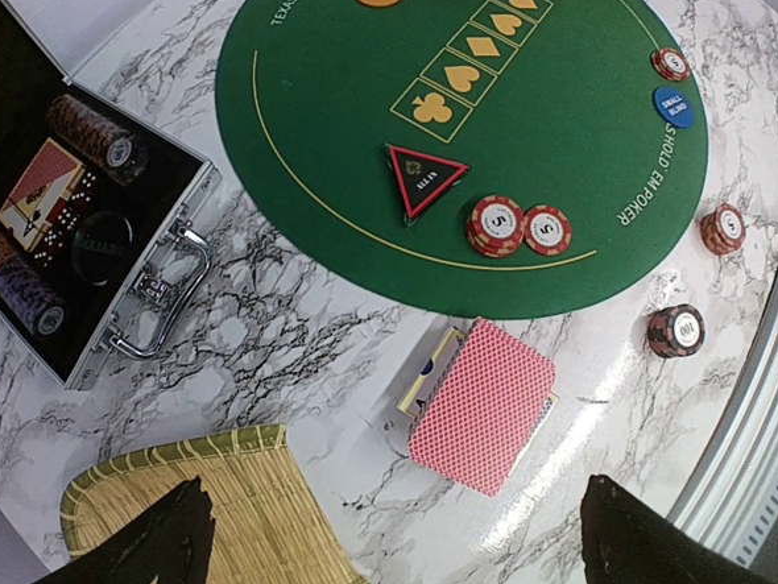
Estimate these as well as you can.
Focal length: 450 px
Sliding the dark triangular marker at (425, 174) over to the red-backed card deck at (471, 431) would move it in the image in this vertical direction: down.
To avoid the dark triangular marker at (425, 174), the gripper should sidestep left.
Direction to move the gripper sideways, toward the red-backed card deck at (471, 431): right.
